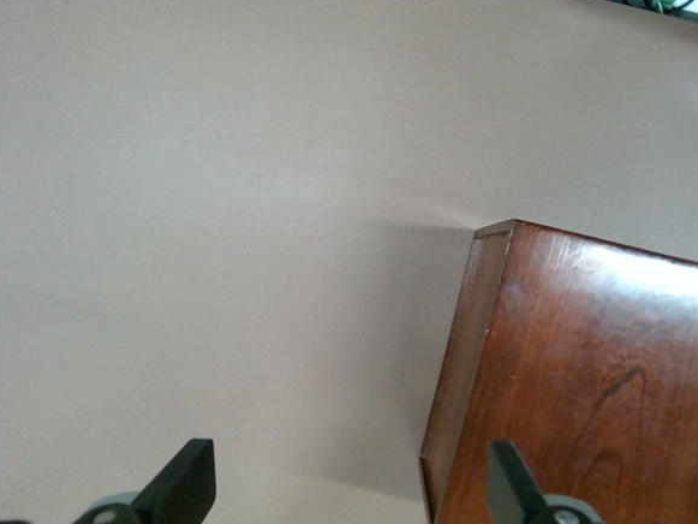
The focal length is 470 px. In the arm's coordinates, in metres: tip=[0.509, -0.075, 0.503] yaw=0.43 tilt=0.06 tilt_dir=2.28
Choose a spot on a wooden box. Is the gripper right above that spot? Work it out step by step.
Wooden box: at (596, 352)
Going straight down, the gripper lands at: (379, 321)
Error right in the image ≈ 0.218 m
Error up in the image ≈ -0.013 m
Image right, in the arm's axes = (cos(yaw), sin(yaw)) = (cos(0.43), sin(0.43)) = (0.909, 0.417)
Image up, in the arm's axes = (-sin(yaw), cos(yaw)) = (-0.417, 0.909)
Move = error right × image right + error up × image up = 0.218 × (0.909, 0.417) + (-0.013) × (-0.417, 0.909) = (0.204, 0.079) m
Goal = tip + move = (0.509, -0.075) + (0.204, 0.079) = (0.713, 0.004) m
Length of the move = √(0.204² + 0.079²) = 0.219 m
Lined up (within 0.02 m)? 0.219 ≥ 0.02, so no
